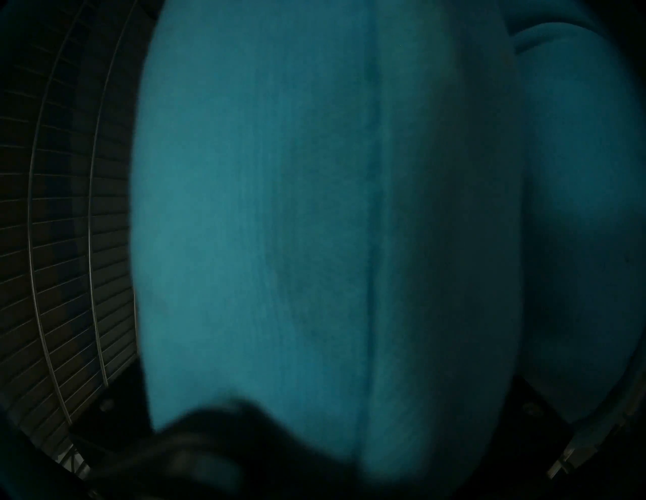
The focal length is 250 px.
- Which of point [107, 311] and point [103, 143] is the camera farther from?
- point [107, 311]
- Distance of point [102, 112] from the lens?
- around 0.198 m
- I'm wondering how far point [102, 112] is from point [100, 336].
- around 0.246 m
- What's the camera's distance to point [121, 113]?
- around 0.227 m
